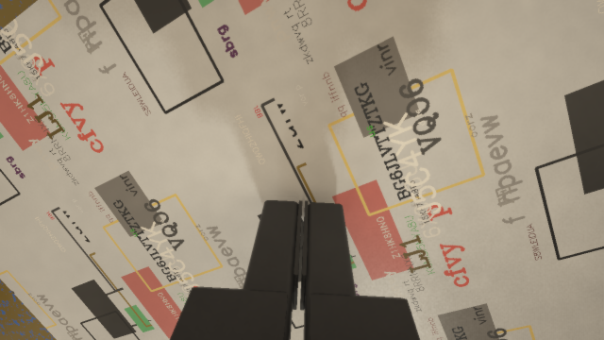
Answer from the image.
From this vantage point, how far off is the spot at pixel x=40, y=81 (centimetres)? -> 9.9 cm
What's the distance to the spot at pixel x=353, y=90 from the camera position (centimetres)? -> 8.7 cm
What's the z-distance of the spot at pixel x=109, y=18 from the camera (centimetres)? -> 8.9 cm
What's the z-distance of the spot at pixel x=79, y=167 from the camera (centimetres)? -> 10.9 cm
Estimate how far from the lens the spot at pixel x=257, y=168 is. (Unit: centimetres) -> 10.0 cm
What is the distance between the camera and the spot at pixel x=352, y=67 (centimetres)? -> 8.5 cm
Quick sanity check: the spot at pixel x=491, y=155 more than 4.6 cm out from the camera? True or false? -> true
